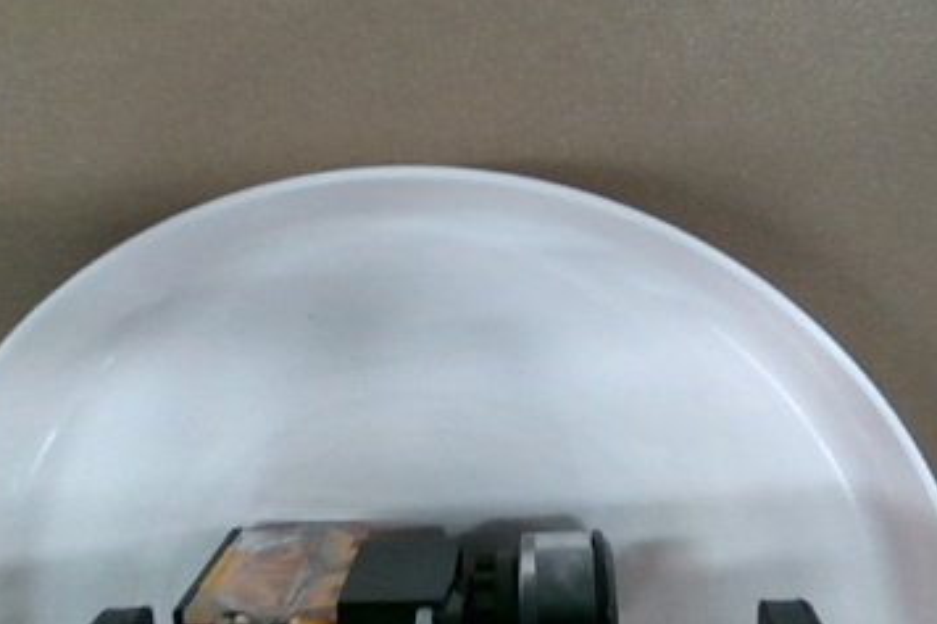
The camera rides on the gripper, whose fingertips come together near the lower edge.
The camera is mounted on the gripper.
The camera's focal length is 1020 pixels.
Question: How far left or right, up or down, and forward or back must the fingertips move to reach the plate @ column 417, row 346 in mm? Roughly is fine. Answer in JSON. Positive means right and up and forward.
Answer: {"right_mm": -7, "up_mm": 42, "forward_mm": 17}

